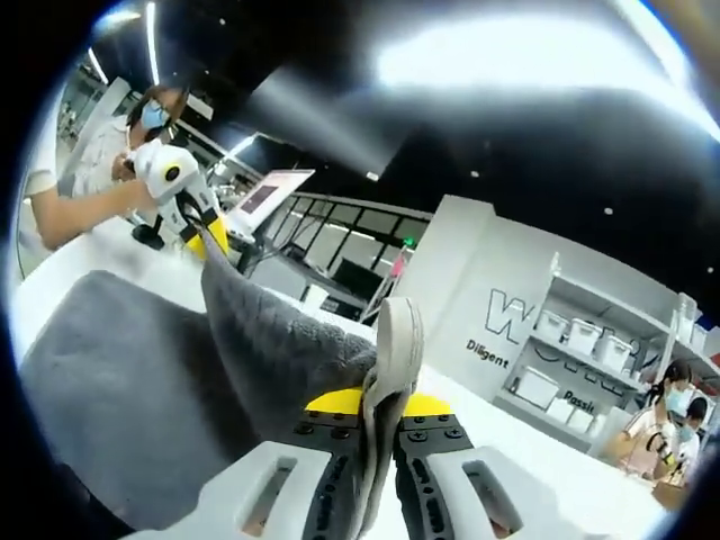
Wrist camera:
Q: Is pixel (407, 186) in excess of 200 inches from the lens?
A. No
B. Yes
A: A
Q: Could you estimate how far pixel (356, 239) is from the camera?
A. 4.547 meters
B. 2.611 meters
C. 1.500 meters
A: A
